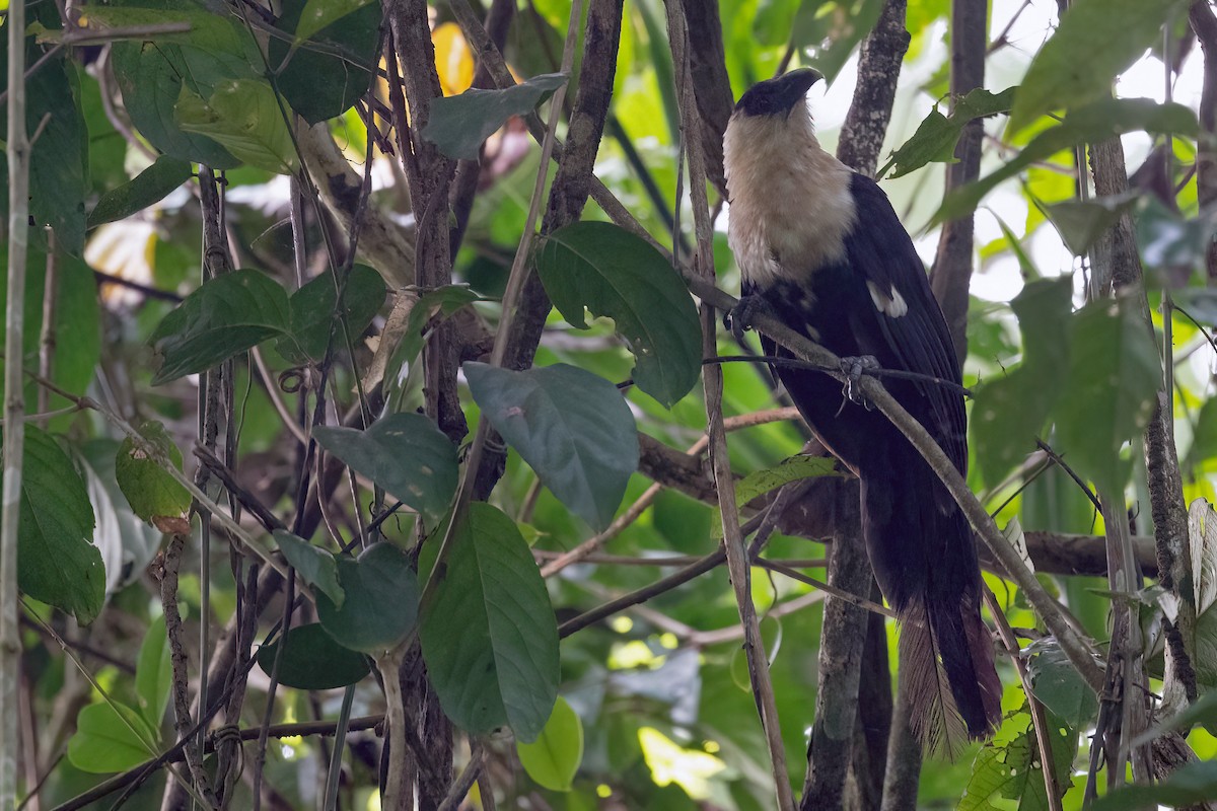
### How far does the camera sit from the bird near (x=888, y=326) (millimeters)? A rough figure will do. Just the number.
962

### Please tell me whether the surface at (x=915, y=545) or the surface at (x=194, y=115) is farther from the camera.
surface at (x=915, y=545)

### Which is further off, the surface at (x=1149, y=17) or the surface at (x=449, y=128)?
surface at (x=449, y=128)

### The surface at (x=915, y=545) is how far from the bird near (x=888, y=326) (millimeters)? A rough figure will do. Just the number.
141

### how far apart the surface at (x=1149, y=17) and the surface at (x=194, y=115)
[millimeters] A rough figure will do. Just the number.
381

